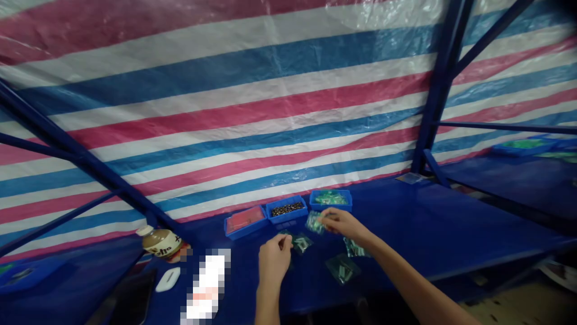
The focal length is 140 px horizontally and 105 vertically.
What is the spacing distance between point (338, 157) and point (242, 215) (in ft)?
1.657

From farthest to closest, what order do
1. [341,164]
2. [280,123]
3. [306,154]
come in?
[341,164] → [306,154] → [280,123]

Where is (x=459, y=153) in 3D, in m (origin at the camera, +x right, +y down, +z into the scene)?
(0.801, -0.064, 0.661)

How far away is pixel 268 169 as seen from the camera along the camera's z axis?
642 millimetres

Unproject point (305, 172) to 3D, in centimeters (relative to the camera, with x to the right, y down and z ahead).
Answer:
(8.3, 5.3, 65.9)

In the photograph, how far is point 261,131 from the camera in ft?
1.582

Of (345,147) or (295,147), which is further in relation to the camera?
(345,147)

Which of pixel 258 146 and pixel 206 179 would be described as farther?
pixel 206 179

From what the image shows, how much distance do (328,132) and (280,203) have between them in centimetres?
41.3

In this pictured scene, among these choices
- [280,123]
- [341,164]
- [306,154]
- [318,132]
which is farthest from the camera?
[341,164]

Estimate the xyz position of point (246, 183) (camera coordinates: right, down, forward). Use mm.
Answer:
(-191, 122, 653)

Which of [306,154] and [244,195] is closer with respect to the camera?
[306,154]

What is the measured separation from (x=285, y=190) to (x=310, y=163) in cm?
19.8

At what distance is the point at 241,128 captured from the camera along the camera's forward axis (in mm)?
471

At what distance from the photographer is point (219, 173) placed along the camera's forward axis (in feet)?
1.965

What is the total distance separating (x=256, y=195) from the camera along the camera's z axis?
25.89 inches

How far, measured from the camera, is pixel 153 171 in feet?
1.715

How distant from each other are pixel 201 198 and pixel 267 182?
0.305m

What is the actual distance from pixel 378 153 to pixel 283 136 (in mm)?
434

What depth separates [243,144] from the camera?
0.529 m

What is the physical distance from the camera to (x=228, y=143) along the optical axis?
1.728 feet

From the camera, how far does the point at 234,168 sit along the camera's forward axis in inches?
23.77

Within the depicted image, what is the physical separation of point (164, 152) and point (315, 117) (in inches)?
21.53
